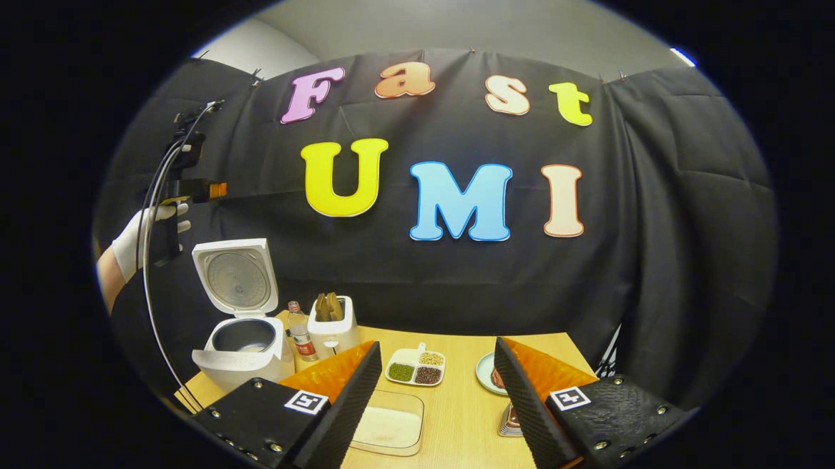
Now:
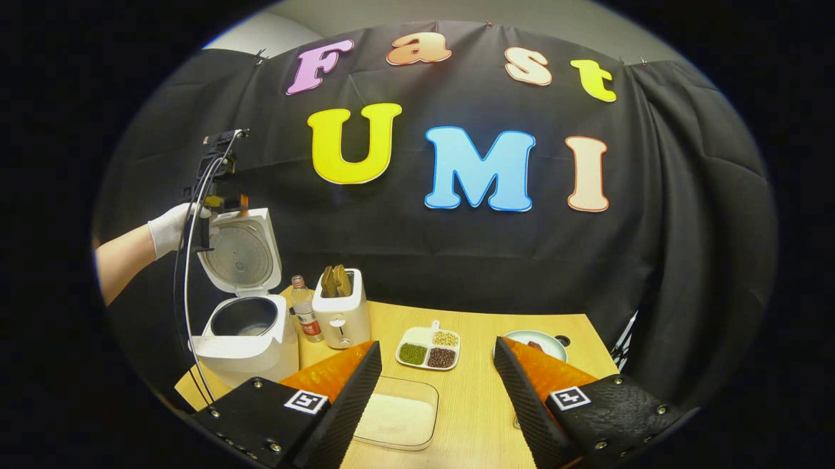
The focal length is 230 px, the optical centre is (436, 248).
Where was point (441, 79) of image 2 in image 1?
[425, 113]
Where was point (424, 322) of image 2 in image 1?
[411, 344]
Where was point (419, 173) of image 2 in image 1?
[405, 207]
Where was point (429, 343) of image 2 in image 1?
[416, 363]
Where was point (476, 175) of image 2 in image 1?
[457, 208]
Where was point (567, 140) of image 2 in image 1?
[543, 169]
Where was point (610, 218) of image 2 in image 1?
[586, 241]
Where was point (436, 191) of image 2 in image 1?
[420, 224]
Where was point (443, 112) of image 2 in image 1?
[427, 146]
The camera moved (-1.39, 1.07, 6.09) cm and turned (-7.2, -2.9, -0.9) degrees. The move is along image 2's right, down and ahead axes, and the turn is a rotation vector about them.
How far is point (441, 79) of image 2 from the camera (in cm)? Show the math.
Match in image 1: (425, 113)
Lens distortion: too large to triangulate
Depth by eye ≈ 58.3 cm
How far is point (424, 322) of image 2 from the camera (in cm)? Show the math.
Match in image 1: (411, 344)
Lens distortion: too large to triangulate
Depth by eye ≈ 67.1 cm
